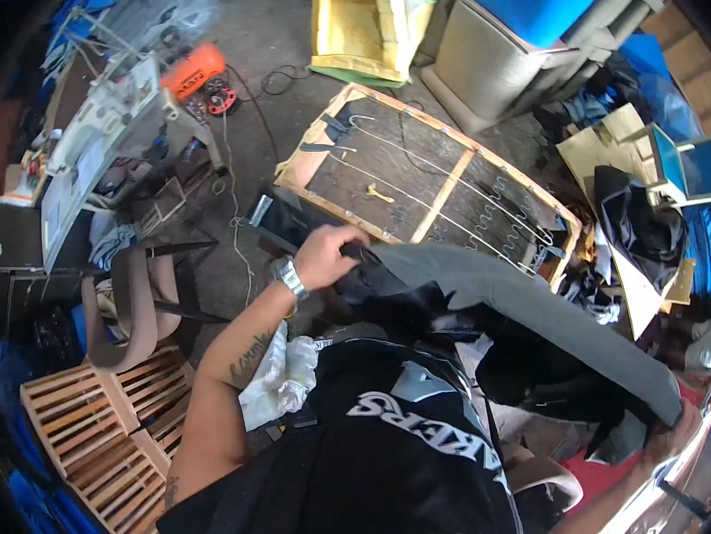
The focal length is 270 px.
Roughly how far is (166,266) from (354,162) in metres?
1.020

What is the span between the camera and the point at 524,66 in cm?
73.7

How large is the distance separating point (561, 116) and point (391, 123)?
1207 millimetres

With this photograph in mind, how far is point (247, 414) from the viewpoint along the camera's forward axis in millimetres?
950

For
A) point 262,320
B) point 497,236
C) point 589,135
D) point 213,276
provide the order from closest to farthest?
point 262,320
point 589,135
point 497,236
point 213,276

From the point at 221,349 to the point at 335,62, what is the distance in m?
1.619

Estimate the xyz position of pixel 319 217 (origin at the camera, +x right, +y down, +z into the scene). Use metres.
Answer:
(-0.137, -0.186, 1.016)

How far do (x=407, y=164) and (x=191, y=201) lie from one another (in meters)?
1.275

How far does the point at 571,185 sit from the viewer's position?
1.123 metres

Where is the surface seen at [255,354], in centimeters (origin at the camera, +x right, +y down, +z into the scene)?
(-14.0, 12.0, 34.7)

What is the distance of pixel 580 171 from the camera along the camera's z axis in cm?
76.2

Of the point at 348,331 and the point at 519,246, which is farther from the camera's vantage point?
the point at 519,246

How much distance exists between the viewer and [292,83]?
1.420 meters

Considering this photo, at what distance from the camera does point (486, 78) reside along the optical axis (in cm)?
87.5

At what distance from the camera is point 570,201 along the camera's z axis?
115.6 centimetres

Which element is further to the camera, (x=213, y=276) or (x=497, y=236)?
(x=213, y=276)

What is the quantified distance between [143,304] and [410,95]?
1.724 meters

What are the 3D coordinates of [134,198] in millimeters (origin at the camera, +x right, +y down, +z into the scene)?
(-1450, -466, 1311)

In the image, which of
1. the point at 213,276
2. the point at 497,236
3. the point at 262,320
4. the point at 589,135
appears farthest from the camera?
the point at 213,276

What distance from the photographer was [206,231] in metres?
1.387

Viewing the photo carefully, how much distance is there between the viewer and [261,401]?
3.107 feet

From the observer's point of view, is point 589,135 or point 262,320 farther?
point 589,135

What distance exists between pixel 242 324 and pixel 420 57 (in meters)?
1.670
